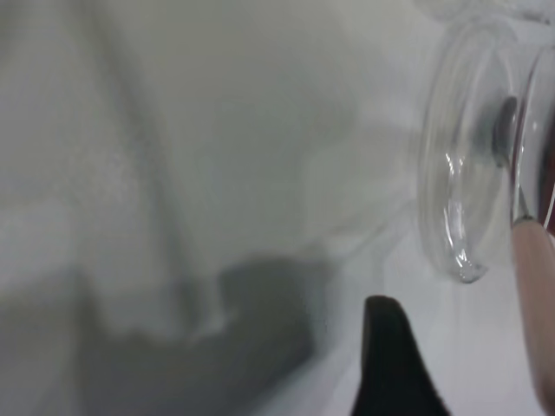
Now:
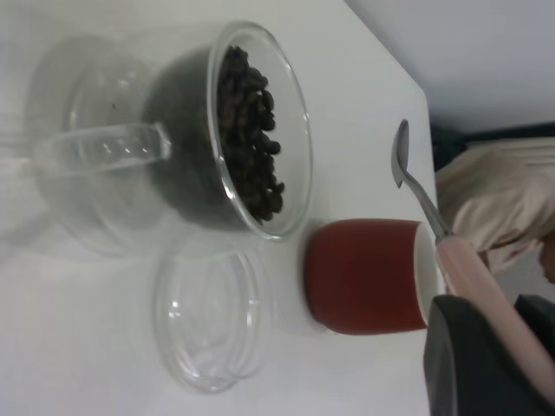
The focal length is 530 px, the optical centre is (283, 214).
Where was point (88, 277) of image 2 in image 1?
[363, 24]
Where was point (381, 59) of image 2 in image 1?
out of view
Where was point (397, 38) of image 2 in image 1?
out of view
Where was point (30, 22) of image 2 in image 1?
out of view
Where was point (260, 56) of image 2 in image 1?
out of view
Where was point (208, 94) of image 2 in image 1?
out of view
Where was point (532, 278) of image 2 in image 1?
out of view
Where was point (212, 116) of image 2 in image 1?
out of view
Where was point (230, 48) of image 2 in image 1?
out of view
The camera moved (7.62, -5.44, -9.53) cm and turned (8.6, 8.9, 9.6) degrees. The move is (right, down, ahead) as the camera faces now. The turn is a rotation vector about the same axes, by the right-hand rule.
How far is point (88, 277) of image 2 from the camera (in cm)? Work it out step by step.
In image 1: (363, 24)
Lens distortion: small
Corrected for the turn = (363, 24) rotated by (-8.6, -8.9, -9.6) degrees = (254, 107)
Shift in y = 107 - 277 = -170 px
Pixels from centre = 107 - 214 = -107 px
Depth = (focal length * move down - pixels from centre * move ahead) / shift = (530 * (-5.44) - (-107) * (-9.53)) / (-170) = (-2883.2 - 1019.71) / (-170) = -3902.91 / (-170) = 23.0 cm
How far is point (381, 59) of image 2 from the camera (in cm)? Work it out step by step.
In image 1: out of view, so can't triangulate
Depth by eye: about 68.5 cm
